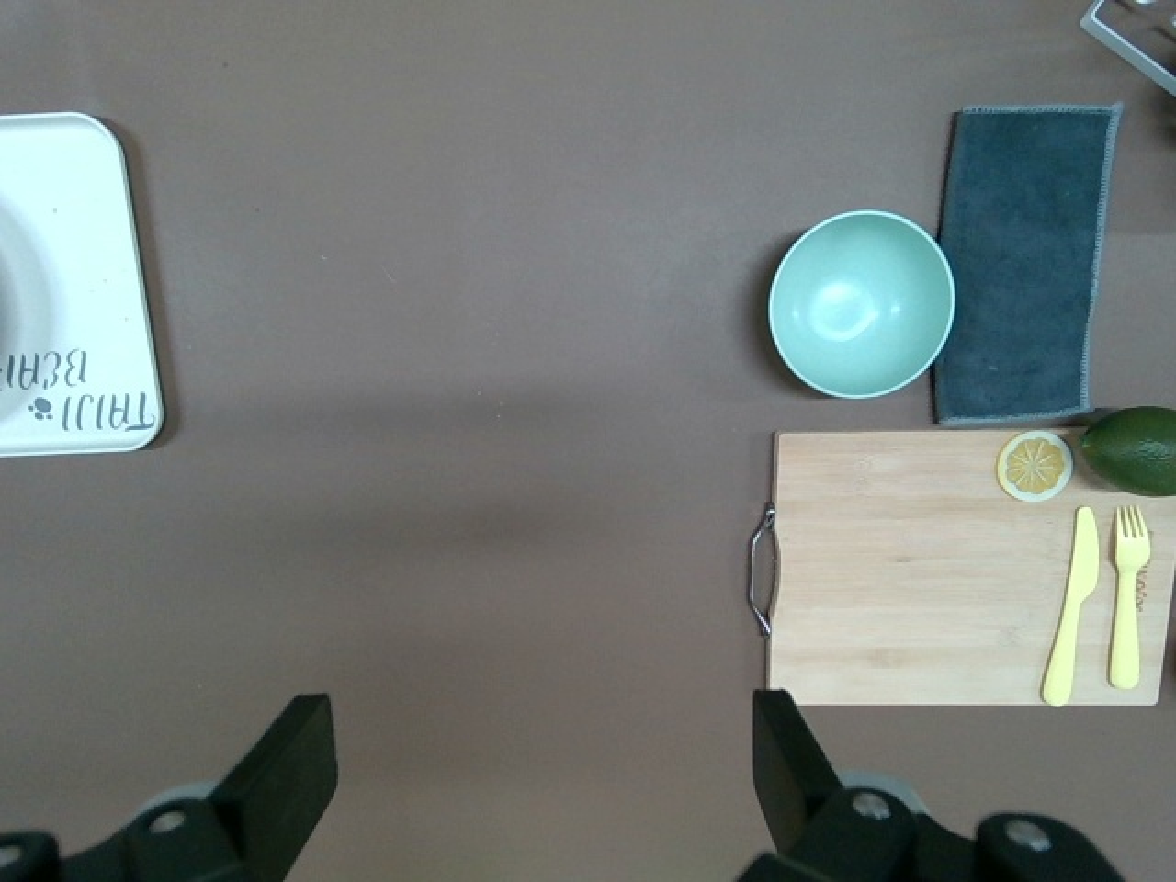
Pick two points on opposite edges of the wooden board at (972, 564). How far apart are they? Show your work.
Physical size ≈ 23.5 cm
Opposite edges: (971, 702), (973, 430)
Size in pixels = √((973 − 971)² + (702 − 430)²) = 272 px
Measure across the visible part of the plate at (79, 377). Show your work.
Physical size ≈ 26.9 cm
Opposite edges: (81, 114), (81, 452)
Size in pixels = 452 − 114 = 338 px
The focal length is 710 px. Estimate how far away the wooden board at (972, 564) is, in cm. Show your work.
Depth = focal length × physical size / size in pixels = 710 × 23.5 / 272 = 61.3 cm
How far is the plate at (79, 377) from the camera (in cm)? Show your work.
Depth = focal length × physical size / size in pixels = 710 × 26.9 / 338 = 56.5 cm
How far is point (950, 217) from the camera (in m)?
0.541
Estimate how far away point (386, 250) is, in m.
0.561
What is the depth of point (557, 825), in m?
0.645
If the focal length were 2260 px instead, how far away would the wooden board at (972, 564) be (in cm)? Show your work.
Depth = focal length × physical size / size in pixels = 2260 × 23.5 / 272 = 195.3 cm
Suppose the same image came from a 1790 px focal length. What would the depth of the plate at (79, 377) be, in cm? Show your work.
Depth = focal length × physical size / size in pixels = 1790 × 26.9 / 338 = 142.5 cm
